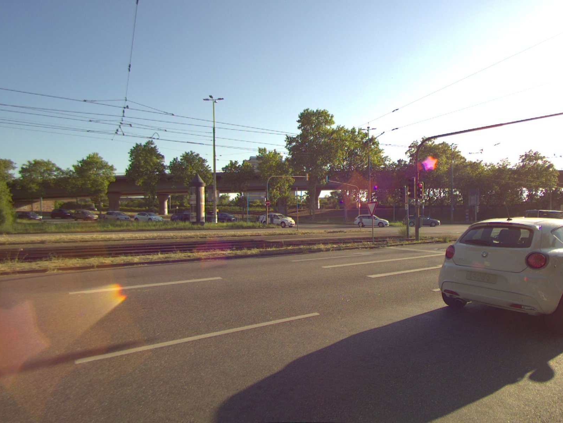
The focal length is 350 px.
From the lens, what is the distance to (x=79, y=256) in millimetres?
11085

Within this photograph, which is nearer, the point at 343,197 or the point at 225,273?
the point at 225,273

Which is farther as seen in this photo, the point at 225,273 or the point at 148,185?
the point at 148,185

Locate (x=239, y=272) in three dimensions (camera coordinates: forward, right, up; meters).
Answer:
(8.55, -1.03, -1.43)

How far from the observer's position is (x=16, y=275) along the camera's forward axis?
28.0 ft

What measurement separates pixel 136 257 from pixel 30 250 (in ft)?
20.5

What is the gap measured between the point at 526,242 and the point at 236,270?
633cm

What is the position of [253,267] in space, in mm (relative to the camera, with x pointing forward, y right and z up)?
(9342, -754, -1440)

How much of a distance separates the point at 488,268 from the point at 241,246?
434 inches

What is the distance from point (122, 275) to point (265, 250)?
556cm

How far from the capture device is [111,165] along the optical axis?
82219mm

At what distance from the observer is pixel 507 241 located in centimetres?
447

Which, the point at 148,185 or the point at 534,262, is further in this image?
the point at 148,185

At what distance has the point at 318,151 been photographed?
5103 centimetres

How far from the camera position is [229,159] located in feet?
211

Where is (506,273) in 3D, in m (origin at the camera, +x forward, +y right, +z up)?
(4.35, 2.95, -0.77)

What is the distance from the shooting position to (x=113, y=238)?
2014 centimetres

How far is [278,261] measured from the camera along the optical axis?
10.5 meters

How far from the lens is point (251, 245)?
14.6m

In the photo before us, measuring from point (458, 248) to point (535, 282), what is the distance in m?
1.05

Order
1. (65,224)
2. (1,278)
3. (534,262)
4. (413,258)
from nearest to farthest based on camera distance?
(534,262)
(1,278)
(413,258)
(65,224)

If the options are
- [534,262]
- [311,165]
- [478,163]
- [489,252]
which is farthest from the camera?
[478,163]

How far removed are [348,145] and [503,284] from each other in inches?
1987
